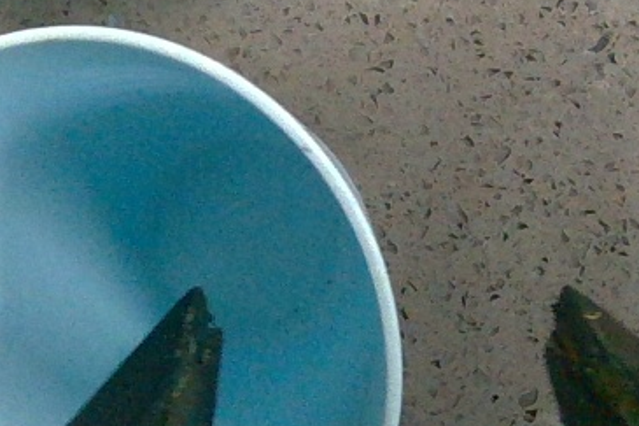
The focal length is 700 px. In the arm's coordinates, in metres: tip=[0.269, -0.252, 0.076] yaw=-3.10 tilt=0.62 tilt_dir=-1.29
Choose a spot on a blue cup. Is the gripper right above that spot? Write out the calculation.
Blue cup: at (20, 211)
Going straight down, the gripper lands at: (366, 297)
Offset right in the image ≈ -0.068 m
Offset up in the image ≈ 0.010 m
Image right, in the arm's axes = (cos(yaw), sin(yaw)) = (cos(-3.10), sin(-3.10)) = (-0.999, -0.042)
Image up, in the arm's axes = (-sin(yaw), cos(yaw)) = (0.042, -0.999)
Move = offset right × image right + offset up × image up = -0.068 × (-0.999, -0.042) + 0.010 × (0.042, -0.999) = (0.068, -0.007) m
New position = tip + move = (0.269, -0.252) + (0.068, -0.007) = (0.337, -0.259) m
Length of the move = √(0.068² + (-0.007)²) = 0.068 m
Lined up (within 0.02 m)? 0.068 ≥ 0.02, so no
